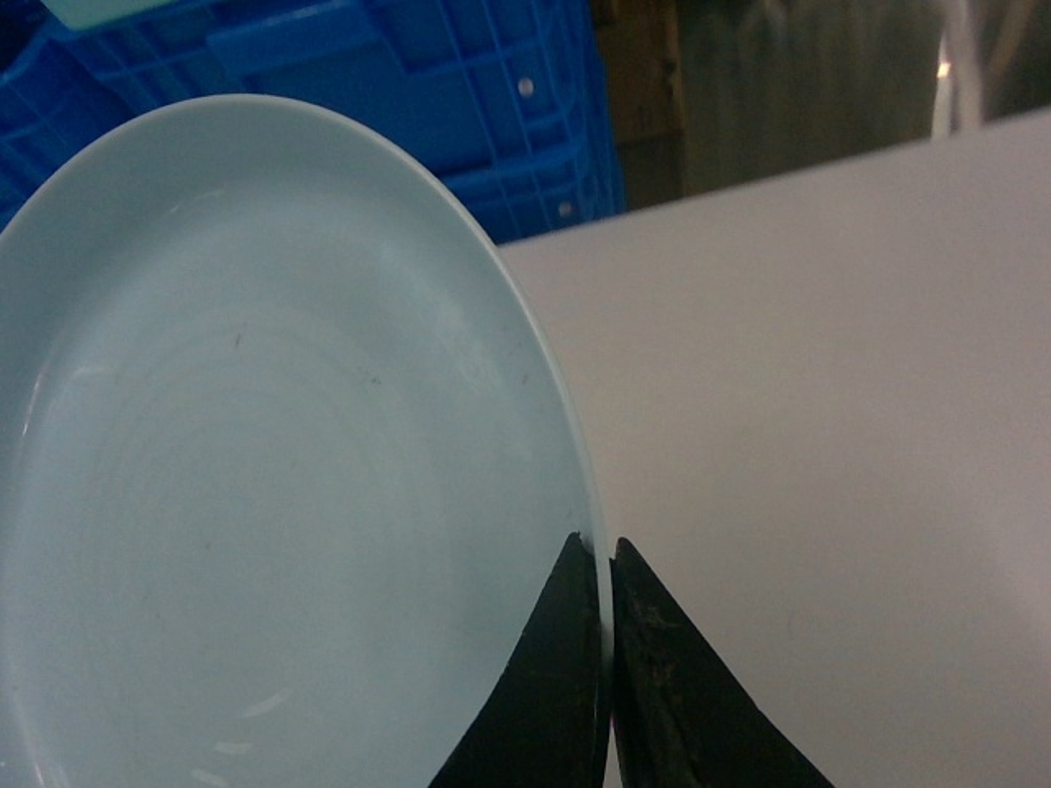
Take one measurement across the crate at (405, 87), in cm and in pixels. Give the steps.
Physical span ≈ 33.0 cm
Edge pixels: (105, 87), (583, 87)
Apparent span = 583 - 105 = 478 px
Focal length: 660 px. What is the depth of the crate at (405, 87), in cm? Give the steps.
Distance = focal length * physical span / apparent span = 660 * 33.0 / 478 = 45.6 cm
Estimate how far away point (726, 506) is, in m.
0.356
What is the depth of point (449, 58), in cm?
42.2
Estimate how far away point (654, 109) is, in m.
0.979
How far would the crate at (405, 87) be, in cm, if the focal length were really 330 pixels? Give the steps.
Distance = focal length * physical span / apparent span = 330 * 33.0 / 478 = 22.8 cm
